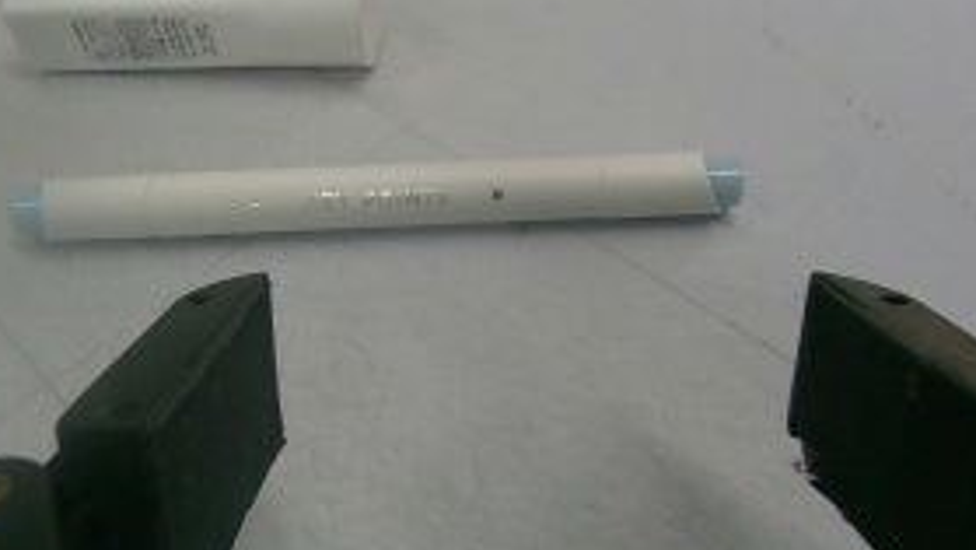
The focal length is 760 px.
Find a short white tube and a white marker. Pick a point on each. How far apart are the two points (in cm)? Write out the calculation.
Short white tube: at (197, 19), depth ≈ 17.8 cm
White marker: at (376, 190), depth ≈ 15.1 cm
Difference across the image ≈ 6.3 cm
Depth difference = 17.8 - 15.1 = 2.7 cm
Straight-line distance = √(difference across the image² + depth difference²) = √(6.3² + 2.7²) = 6.9 cm
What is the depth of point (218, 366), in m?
0.079
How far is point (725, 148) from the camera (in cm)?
17.1
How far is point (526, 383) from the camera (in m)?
0.136
